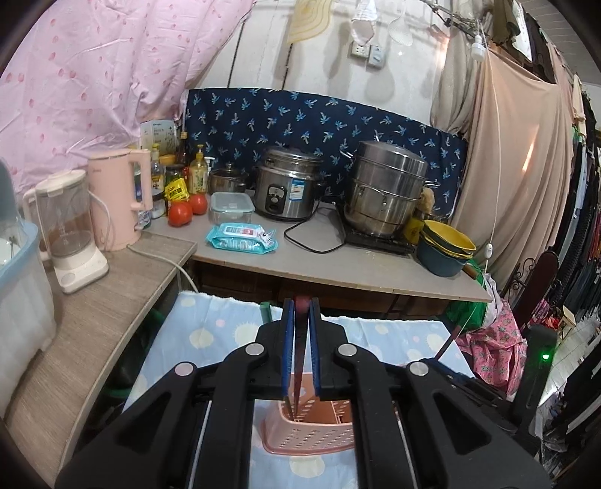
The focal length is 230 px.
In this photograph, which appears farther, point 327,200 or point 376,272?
point 327,200

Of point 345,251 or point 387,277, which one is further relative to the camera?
point 345,251

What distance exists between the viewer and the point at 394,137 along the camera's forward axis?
0.948 m

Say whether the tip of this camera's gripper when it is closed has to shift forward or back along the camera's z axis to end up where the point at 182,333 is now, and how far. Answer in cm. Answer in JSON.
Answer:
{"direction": "forward", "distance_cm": 23.2}

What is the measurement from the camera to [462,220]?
983mm

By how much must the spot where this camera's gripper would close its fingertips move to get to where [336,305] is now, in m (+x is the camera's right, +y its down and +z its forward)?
(0.120, 0.173, 0.628)

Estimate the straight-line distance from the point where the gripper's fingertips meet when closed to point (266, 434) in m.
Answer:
0.250

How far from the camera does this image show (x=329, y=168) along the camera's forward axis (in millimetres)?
1051

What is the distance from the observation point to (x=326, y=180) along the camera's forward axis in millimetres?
1090

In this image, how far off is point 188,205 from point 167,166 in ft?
0.863

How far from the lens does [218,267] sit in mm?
704

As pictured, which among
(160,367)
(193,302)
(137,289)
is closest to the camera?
(160,367)

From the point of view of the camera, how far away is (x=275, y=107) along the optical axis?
2.983 ft

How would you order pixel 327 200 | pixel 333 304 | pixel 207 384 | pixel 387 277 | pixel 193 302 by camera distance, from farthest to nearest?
pixel 327 200 → pixel 333 304 → pixel 387 277 → pixel 193 302 → pixel 207 384

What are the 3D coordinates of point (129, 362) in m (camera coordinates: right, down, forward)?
(-0.312, 0.216, 0.292)

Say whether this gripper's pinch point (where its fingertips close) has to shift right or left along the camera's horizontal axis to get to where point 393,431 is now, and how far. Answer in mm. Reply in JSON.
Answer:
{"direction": "right", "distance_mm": 23}

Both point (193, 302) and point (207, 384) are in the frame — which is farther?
point (193, 302)

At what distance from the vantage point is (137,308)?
1.103ft

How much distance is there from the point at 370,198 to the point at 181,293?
24.94 inches

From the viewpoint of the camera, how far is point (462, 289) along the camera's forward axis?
26.93 inches

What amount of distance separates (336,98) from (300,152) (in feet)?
1.187

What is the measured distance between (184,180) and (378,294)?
858 millimetres

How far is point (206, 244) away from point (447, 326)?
3.404ft

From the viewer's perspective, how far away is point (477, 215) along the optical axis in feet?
3.070

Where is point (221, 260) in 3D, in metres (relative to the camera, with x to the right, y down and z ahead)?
(-0.209, 0.042, 0.578)

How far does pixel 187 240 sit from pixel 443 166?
3.745ft

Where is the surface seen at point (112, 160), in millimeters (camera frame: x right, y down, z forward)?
(-426, -189, 367)
